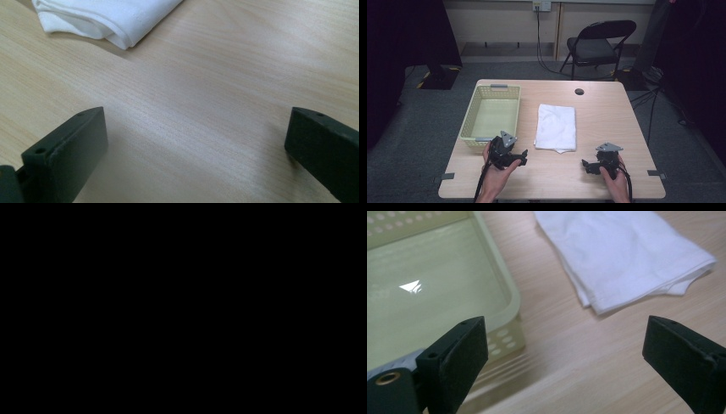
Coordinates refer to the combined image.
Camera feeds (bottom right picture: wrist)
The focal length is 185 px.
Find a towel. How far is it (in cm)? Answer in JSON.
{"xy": [624, 252], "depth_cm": 24.2}
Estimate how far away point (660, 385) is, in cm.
16.9
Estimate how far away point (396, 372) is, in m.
0.059
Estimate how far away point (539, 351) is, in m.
0.192
